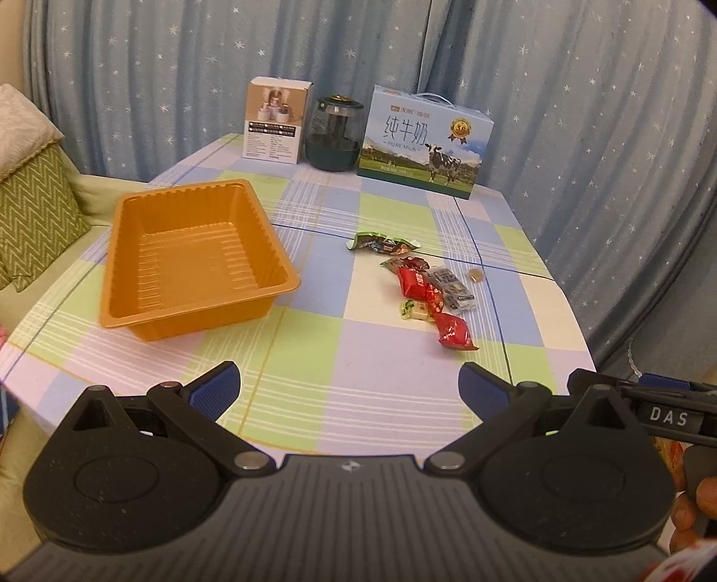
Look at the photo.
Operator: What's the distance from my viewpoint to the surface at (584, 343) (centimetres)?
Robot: 44.2
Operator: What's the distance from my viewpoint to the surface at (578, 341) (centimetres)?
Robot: 44.3
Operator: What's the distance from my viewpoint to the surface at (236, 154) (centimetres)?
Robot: 73.6
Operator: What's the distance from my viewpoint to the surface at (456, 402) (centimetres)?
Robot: 34.0
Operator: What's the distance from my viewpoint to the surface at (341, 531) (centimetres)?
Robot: 4.2
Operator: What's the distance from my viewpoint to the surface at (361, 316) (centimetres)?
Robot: 41.7
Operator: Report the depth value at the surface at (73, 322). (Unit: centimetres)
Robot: 31.1
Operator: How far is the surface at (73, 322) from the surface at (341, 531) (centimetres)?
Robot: 43.7
